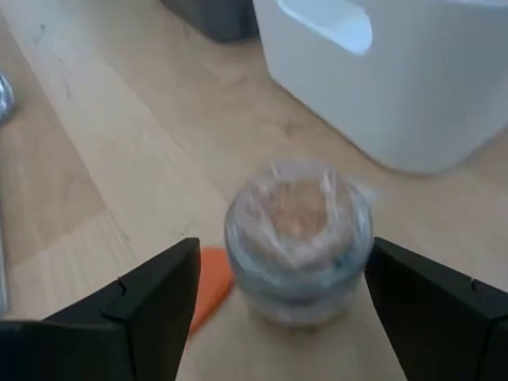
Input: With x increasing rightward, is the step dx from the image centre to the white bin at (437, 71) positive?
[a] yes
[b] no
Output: [a]
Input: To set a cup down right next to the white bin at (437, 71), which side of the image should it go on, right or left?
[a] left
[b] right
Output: [b]
